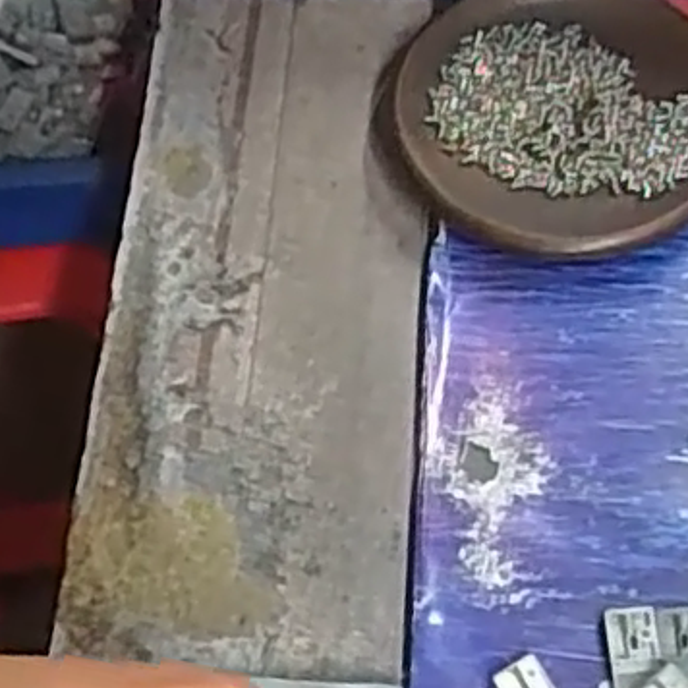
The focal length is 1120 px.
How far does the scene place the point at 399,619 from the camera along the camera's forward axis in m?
0.306

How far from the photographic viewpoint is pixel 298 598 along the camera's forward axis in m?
0.313

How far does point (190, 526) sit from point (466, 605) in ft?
0.275

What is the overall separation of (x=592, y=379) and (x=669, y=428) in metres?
0.027

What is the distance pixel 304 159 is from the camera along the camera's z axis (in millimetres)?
392

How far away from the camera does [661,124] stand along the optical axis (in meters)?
0.370

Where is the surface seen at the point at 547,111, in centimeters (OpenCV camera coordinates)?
(6.9, -7.9, 38.0)

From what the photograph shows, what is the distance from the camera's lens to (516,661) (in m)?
0.292

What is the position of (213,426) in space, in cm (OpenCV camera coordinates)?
(-4.0, 2.5, 34.3)

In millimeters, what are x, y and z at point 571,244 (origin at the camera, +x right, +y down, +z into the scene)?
(70, -31, 344)

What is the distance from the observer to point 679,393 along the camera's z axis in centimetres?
33.2

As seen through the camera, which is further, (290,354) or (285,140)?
(285,140)

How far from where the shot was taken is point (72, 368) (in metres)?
1.141

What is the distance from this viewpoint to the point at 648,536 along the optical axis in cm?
31.1

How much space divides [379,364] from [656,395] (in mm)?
85

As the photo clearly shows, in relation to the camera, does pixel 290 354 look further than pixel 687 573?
Yes

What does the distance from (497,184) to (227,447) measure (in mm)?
123

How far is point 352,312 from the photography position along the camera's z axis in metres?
0.358

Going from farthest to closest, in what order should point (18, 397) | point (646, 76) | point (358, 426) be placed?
point (18, 397) → point (646, 76) → point (358, 426)

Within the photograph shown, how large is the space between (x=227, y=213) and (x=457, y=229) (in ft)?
0.261

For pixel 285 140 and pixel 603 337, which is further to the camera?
pixel 285 140

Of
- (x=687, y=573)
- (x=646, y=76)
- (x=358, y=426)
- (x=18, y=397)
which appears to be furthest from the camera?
(x=18, y=397)

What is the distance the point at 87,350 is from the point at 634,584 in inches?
34.86
